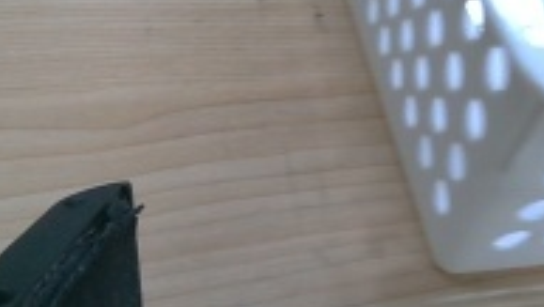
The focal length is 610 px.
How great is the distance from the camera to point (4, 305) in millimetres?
64

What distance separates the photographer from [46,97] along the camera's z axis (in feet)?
0.66

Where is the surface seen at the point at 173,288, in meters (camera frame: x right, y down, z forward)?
(-0.026, 0.036, 0.163)

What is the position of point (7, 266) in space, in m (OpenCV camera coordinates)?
(-0.031, 0.013, 0.073)

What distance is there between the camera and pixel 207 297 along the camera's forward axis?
162 mm

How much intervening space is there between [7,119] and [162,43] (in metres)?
0.06

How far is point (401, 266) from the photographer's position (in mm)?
171

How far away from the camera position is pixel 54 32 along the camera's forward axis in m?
0.22

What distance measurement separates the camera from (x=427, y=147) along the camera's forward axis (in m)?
0.17

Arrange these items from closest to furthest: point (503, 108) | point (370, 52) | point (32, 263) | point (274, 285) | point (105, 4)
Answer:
point (32, 263)
point (503, 108)
point (274, 285)
point (370, 52)
point (105, 4)

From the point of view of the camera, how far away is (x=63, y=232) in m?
0.08

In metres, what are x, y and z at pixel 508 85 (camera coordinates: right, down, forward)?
(0.046, -0.013, 0.117)

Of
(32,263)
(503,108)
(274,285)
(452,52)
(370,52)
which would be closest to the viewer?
(32,263)

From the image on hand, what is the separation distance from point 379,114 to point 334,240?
0.05m

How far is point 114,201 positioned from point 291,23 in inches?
6.12

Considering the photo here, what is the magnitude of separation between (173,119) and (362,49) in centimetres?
7.5

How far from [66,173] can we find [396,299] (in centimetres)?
10.2

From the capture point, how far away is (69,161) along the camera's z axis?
186 mm

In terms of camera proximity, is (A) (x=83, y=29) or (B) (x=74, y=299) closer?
(B) (x=74, y=299)

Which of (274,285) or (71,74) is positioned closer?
(274,285)

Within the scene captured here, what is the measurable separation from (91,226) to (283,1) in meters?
0.17

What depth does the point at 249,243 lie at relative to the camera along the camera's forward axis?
0.567 feet

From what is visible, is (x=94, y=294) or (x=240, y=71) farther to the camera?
(x=240, y=71)
